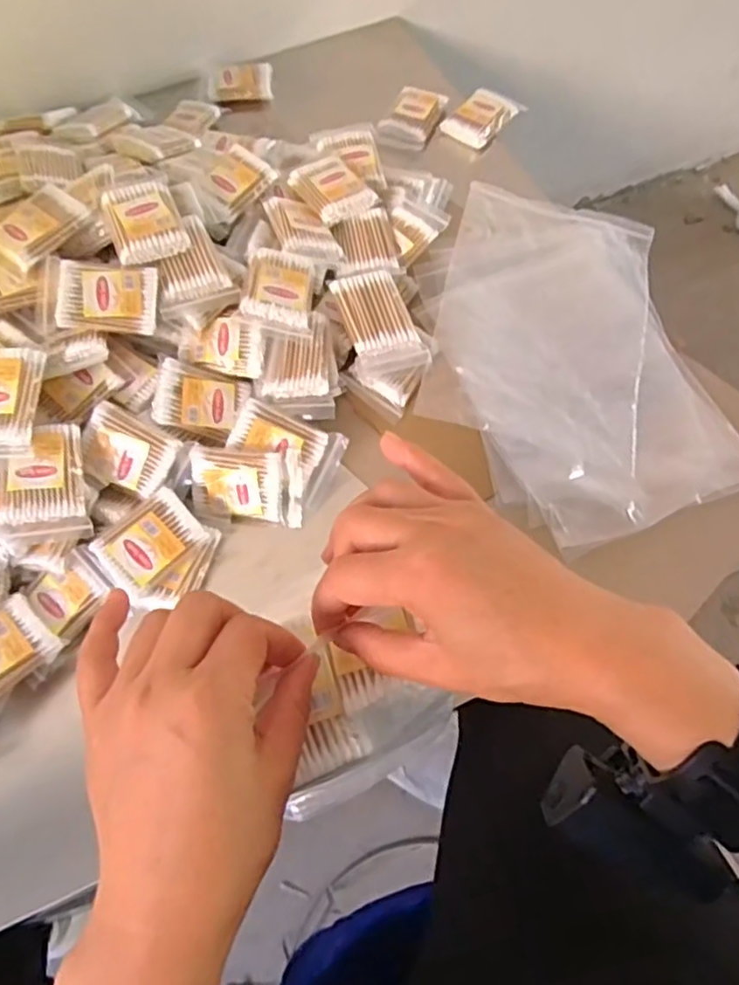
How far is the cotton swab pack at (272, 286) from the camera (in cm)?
56.7
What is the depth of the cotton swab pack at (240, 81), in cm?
79.6
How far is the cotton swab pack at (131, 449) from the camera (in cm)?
52.6
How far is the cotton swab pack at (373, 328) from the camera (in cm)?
58.5
